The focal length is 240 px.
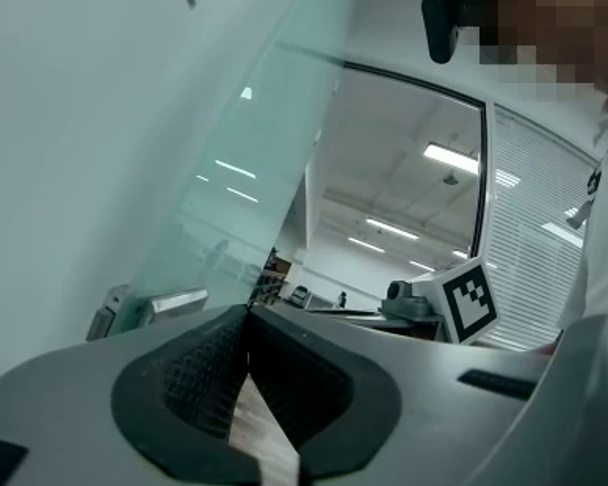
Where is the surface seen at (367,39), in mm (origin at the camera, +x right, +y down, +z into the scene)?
(439, -1136, 1089)

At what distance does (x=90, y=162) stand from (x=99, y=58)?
0.121 metres

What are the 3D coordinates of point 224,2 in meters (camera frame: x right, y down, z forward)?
(-0.112, -0.407, 0.259)

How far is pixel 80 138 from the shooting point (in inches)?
6.50

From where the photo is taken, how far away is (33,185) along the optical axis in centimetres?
13.3

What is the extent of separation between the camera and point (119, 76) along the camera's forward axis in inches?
6.76

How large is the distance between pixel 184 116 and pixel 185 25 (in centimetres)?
14.6

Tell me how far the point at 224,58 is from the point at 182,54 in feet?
0.413

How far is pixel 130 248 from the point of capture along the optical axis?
0.322 m

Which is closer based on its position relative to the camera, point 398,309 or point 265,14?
point 398,309

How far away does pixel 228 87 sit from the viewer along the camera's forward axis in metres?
0.394

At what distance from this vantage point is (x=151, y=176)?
303 millimetres

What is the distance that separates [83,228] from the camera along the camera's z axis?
0.712 ft

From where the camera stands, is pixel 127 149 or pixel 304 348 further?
pixel 127 149

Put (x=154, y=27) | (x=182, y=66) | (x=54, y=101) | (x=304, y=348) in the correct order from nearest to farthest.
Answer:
(x=304, y=348) → (x=54, y=101) → (x=154, y=27) → (x=182, y=66)

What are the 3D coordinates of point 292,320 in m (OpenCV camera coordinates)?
(-0.004, 0.031, 0.097)

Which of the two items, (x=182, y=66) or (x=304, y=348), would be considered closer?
(x=304, y=348)

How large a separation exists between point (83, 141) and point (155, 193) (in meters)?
0.163

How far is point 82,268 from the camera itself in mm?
236

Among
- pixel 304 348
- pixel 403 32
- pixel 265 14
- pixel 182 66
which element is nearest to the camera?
pixel 304 348

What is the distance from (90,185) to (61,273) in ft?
0.400

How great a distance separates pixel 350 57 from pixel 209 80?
1.162m

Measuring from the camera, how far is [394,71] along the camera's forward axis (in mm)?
1099
